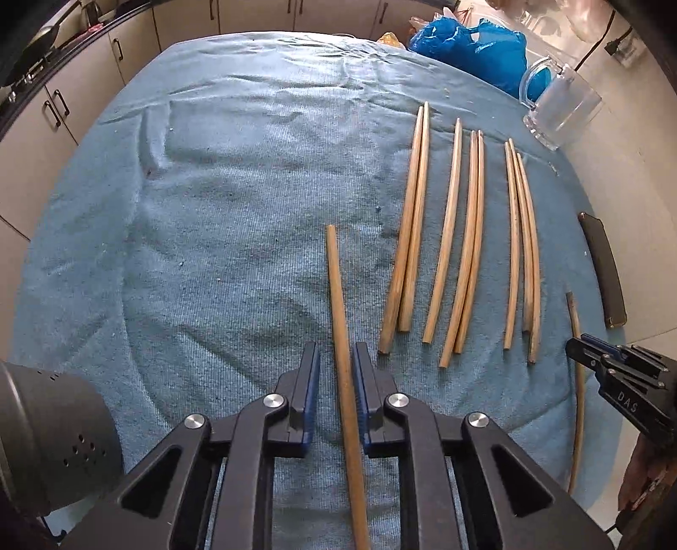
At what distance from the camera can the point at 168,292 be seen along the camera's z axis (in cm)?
12.3

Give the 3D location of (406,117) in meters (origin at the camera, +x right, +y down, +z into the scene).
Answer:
(0.067, -0.158, 0.206)

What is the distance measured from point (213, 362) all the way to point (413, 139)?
221mm

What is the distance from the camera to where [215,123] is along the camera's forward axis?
0.167 meters

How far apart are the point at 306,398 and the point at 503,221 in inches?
8.19

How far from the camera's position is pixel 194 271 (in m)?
0.130

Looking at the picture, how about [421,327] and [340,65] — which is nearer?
[421,327]

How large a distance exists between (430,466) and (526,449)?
0.534ft

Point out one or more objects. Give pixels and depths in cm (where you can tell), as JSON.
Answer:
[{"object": "blue plastic bag", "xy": [469, 45]}, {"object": "single chopstick", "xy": [339, 303], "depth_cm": 13.6}, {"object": "blue cloth", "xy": [232, 189], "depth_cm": 15.0}, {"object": "dark perforated cylinder", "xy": [45, 436]}]

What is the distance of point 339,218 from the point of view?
156 mm

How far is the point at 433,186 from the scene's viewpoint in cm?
18.0

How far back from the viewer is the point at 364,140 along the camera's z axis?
0.184 metres

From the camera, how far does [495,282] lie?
0.539ft

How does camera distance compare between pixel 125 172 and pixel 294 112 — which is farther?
pixel 294 112

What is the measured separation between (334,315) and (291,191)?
8.3 cm

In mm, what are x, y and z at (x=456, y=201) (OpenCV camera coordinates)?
(91, -62, 176)

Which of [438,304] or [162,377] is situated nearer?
[162,377]

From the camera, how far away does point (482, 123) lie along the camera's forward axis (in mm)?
238
